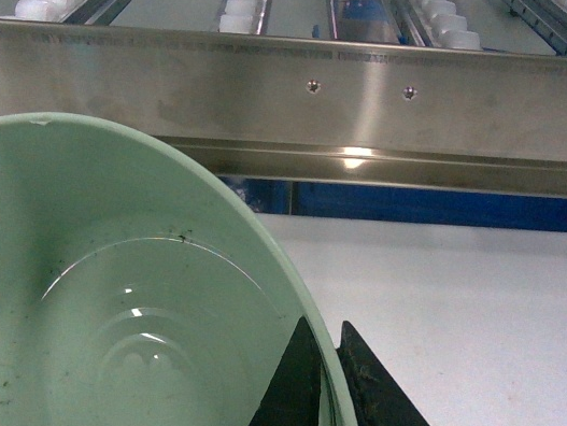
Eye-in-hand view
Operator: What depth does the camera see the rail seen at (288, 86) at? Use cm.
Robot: 26cm.
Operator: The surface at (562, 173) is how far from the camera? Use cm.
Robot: 29cm.
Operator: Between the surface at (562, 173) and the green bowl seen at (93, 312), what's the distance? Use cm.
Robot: 30cm.
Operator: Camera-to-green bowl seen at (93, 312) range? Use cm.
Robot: 12cm.
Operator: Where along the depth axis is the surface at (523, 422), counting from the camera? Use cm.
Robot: 29cm.
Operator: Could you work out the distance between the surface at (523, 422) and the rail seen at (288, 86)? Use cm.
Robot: 27cm.
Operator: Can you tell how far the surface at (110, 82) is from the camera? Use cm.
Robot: 26cm.
